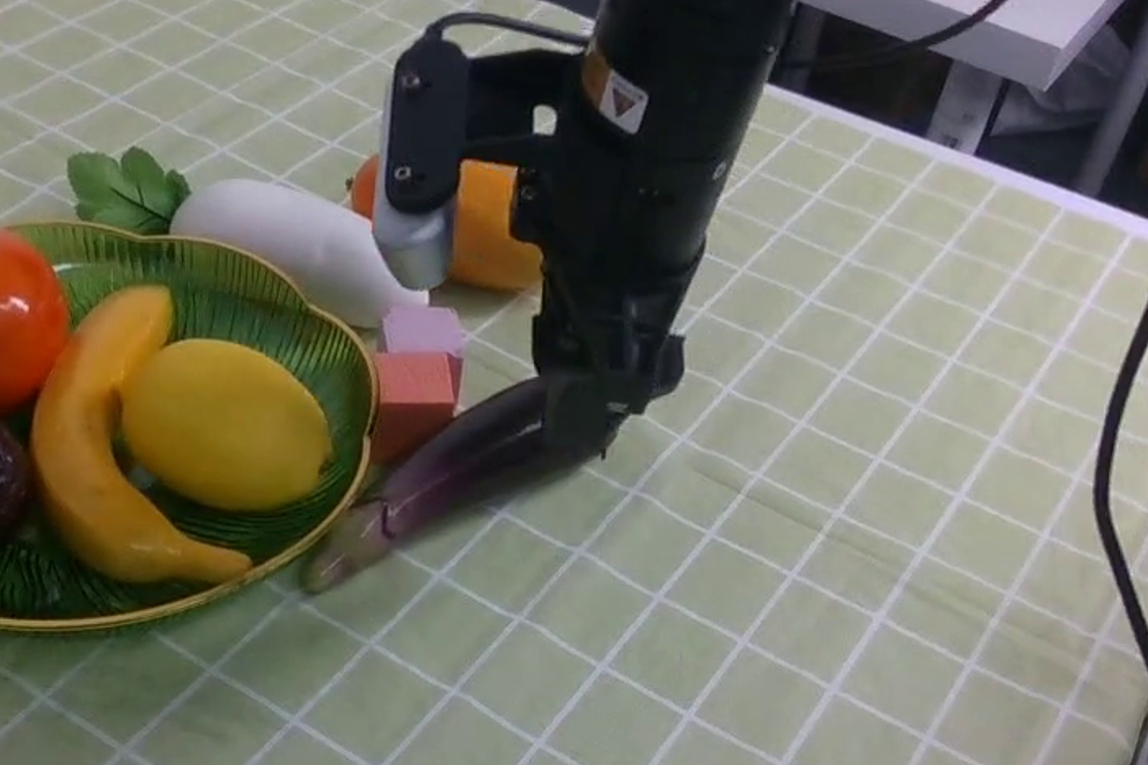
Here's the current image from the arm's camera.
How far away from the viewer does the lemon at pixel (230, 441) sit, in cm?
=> 56.6cm
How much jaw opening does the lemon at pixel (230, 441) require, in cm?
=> 8.3cm
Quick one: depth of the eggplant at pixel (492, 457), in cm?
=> 59.4cm
